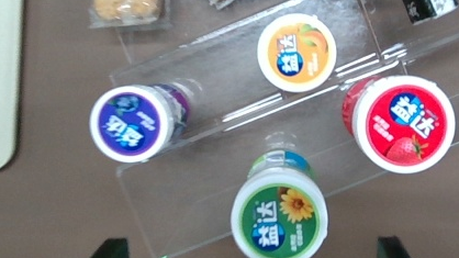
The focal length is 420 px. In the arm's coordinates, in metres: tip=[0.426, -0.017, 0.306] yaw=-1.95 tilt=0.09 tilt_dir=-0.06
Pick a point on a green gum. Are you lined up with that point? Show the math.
Green gum: pixel (279, 219)
Going straight down, the gripper lands at: (271, 186)
Offset right in the image ~ 0.004 m
Offset up in the image ~ -0.019 m
Image right, in the arm's axes = (cos(yaw), sin(yaw)) = (cos(-1.95), sin(-1.95)) = (-0.370, -0.929)
Image up, in the arm's axes = (-sin(yaw), cos(yaw)) = (0.929, -0.370)
Move = offset right * image right + offset up * image up = 0.004 * (-0.370, -0.929) + (-0.019) * (0.929, -0.370) = (-0.019, 0.003) m
Target = tip + move = (0.426, -0.017) + (-0.019, 0.003) = (0.407, -0.014) m
Length of the move = sqrt((-0.019)**2 + 0.003**2) = 0.019 m
Lined up (within 0.02 m)? 0.019 < 0.02, so yes
